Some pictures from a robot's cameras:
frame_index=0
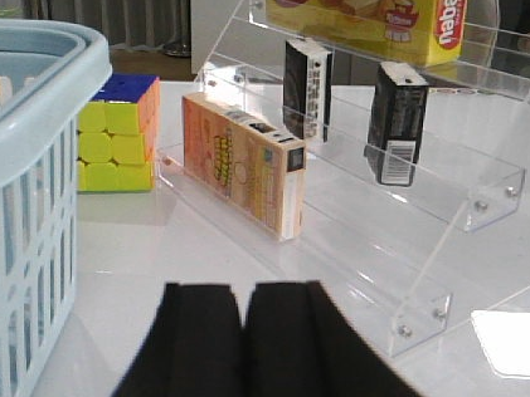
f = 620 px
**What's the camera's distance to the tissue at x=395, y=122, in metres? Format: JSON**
{"value_m": 0.415}

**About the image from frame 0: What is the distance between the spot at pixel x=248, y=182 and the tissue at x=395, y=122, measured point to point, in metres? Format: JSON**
{"value_m": 0.144}

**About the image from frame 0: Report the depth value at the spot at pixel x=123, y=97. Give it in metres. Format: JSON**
{"value_m": 0.540}

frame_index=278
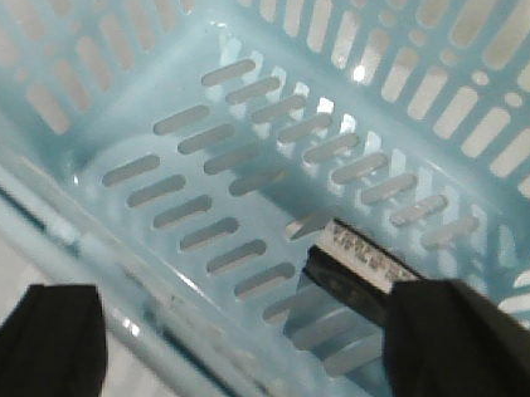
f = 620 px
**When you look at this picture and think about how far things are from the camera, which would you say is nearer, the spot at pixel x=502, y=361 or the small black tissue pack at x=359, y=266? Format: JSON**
{"value": "spot at pixel x=502, y=361"}

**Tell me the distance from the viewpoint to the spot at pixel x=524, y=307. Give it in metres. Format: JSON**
{"value_m": 0.314}

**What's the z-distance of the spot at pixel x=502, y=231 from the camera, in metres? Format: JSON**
{"value_m": 0.382}

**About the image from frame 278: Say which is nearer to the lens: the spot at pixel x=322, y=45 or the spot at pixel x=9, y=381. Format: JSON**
{"value": "spot at pixel x=9, y=381"}

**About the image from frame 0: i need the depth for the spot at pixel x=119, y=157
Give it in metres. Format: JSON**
{"value_m": 0.556}

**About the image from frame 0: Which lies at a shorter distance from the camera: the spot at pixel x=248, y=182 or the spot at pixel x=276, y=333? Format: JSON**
{"value": "spot at pixel x=276, y=333"}

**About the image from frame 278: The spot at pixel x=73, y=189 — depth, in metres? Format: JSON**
{"value_m": 0.380}

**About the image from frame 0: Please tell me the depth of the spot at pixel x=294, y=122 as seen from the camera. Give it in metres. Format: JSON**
{"value_m": 0.503}

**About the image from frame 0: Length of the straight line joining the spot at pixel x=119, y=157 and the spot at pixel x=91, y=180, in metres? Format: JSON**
{"value_m": 0.036}

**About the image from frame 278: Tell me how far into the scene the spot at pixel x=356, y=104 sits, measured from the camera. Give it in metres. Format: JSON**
{"value_m": 0.399}

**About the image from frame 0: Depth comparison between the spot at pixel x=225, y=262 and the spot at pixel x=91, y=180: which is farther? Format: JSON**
{"value": "spot at pixel x=91, y=180"}

